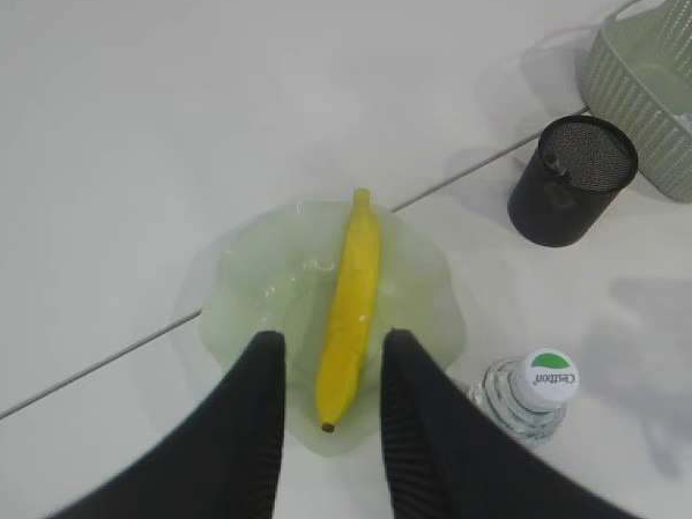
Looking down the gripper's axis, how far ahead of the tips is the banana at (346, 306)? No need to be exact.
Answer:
34 centimeters
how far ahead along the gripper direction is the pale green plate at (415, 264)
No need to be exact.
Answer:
37 centimeters
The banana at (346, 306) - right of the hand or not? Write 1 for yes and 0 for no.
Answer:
1
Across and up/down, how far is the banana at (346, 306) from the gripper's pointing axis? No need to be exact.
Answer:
Right by 2 centimeters / down by 17 centimeters
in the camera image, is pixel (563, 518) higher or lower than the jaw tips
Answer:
Lower
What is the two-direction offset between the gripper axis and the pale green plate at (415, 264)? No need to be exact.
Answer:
Right by 8 centimeters / down by 15 centimeters
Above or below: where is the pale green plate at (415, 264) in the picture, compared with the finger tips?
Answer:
Above
